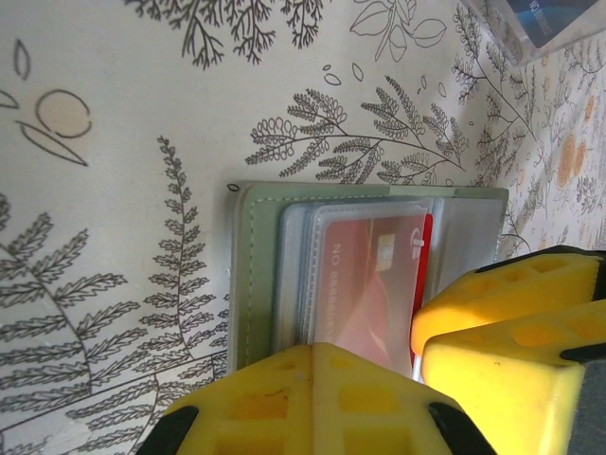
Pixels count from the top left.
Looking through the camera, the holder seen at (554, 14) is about 0.146 m away.
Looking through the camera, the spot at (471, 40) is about 0.140 m away.
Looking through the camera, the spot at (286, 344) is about 0.090 m away.
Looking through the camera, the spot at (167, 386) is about 0.080 m away.
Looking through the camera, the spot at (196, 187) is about 0.075 m away.
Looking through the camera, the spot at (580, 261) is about 0.123 m away.
